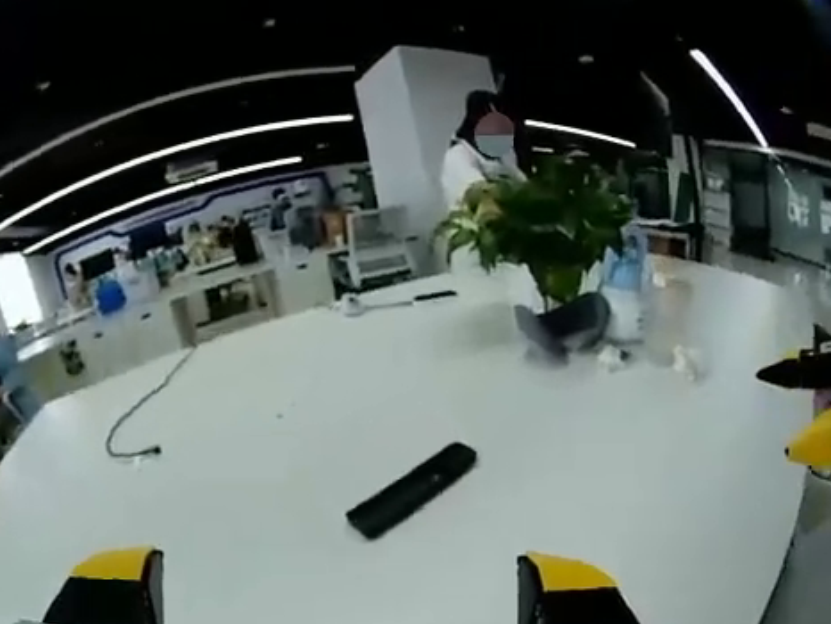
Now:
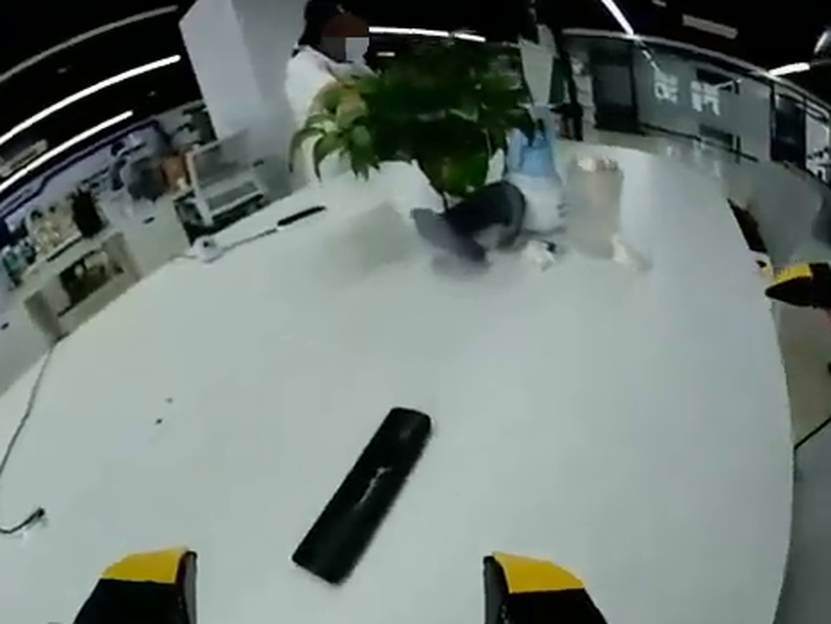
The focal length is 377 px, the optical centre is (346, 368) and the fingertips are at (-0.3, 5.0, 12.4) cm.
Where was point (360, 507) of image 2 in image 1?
[408, 496]
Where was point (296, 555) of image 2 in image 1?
[350, 512]
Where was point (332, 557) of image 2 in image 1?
[376, 520]
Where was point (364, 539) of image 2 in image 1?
[403, 517]
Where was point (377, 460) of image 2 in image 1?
[432, 471]
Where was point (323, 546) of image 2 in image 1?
[373, 512]
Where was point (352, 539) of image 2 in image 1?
[395, 514]
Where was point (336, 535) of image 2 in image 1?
[386, 509]
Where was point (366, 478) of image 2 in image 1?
[419, 479]
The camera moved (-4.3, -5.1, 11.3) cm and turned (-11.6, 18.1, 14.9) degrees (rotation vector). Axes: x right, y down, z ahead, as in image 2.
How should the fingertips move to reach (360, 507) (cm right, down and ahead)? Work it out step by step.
Match in image 1: (408, 496)
Lens distortion: small
With the camera's turn undone = (408, 496) rotated by (11.6, -18.1, -14.9) degrees = (308, 411)
Disparity in y = 411 - 507 = -96 px
Pixels from centre = 411 - 368 = 43 px
Depth = (focal length * move down - pixels from centre * move ahead) / disparity = (377 * (-5.1) - 43 * 11.3) / (-96) = (-1922.7 - 485.9) / (-96) = -2408.6 / (-96) = 25.1 cm
Right of the camera ~ 0.9 cm
Down from the camera ~ 9.7 cm
From the fingertips = (right, down, depth) - fingertips = (0.9, 9.7, 25.1) - (-0.3, 5.0, 12.4) = (1.2, 4.7, 12.7) cm
Between the fingers? no
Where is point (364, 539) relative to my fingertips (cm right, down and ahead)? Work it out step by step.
Match in image 1: (403, 517)
Lens distortion: small
With the camera's turn undone = (403, 517) rotated by (11.6, -18.1, -14.9) degrees = (309, 430)
Disparity in y = 430 - 539 = -109 px
Pixels from centre = 430 - 368 = 62 px
Depth = (focal length * move down - pixels from centre * move ahead) / disparity = (377 * (-5.1) - 62 * 11.3) / (-109) = (-1922.7 - 700.6) / (-109) = -2623.3 / (-109) = 24.1 cm
Right of the camera ~ 1.2 cm
Down from the camera ~ 11.7 cm
From the fingertips = (right, down, depth) - fingertips = (1.2, 11.7, 24.1) - (-0.3, 5.0, 12.4) = (1.5, 6.7, 11.7) cm
Between the fingers? no
